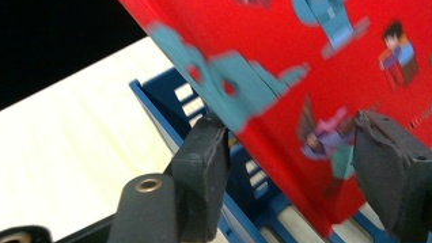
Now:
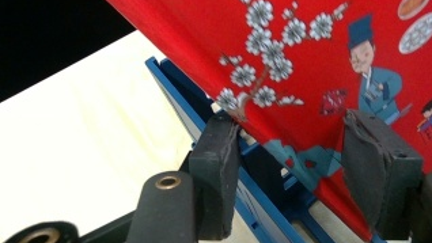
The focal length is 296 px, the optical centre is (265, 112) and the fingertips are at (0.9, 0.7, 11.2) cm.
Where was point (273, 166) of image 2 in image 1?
[244, 174]
